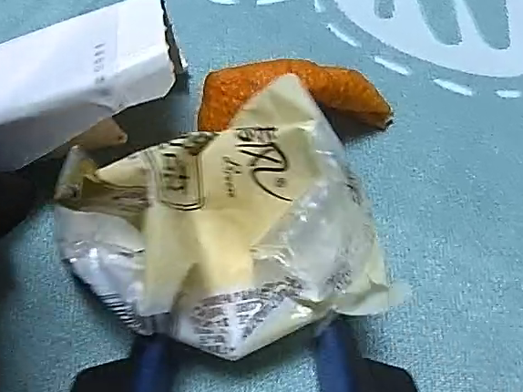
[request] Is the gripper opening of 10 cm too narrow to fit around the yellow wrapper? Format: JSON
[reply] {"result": false}
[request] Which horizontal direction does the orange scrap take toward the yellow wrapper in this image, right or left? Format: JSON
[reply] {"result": "left"}
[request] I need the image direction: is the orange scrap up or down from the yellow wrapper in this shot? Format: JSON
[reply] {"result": "up"}
